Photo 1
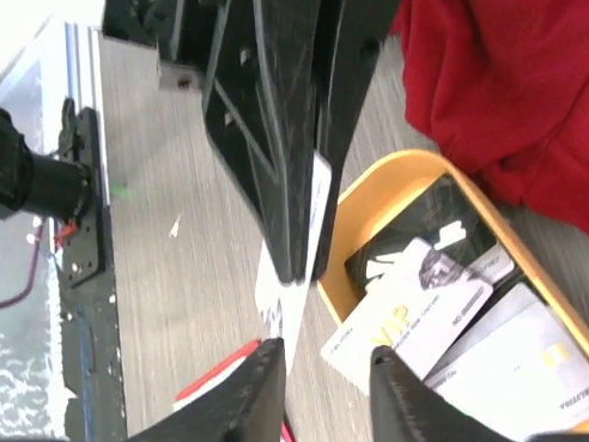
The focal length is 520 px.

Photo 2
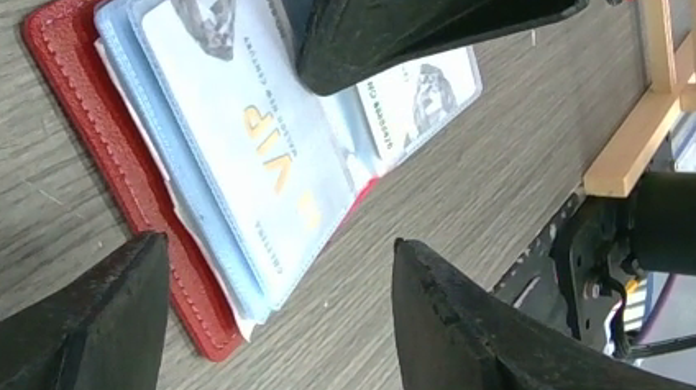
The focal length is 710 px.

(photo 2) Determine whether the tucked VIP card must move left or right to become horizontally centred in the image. Right.
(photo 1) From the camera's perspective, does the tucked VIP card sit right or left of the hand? Right.
